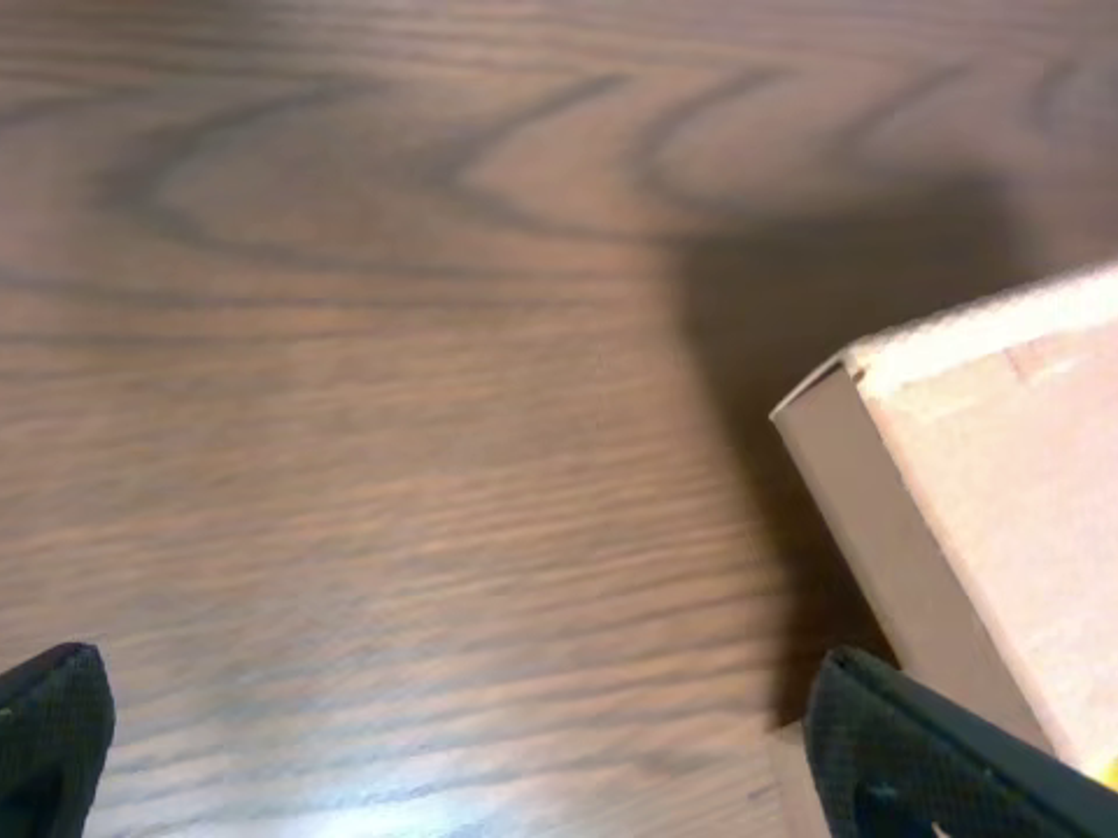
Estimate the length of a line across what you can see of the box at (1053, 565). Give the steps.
True size ≈ 14.7 cm
Endpoints: (974, 305), (1114, 762)
Apparent size = √((1114 - 974)² + (762 - 305)²) = 478 px
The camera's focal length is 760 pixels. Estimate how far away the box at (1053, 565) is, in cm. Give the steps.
Depth = focal length · true size / apparent size = 760 · 14.7 / 478 = 23.4 cm
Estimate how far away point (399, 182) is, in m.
0.29
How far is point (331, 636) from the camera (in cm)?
26.7
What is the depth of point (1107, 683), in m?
0.24
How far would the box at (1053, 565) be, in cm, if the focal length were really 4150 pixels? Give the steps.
Depth = focal length · true size / apparent size = 4150 · 14.7 / 478 = 127.6 cm
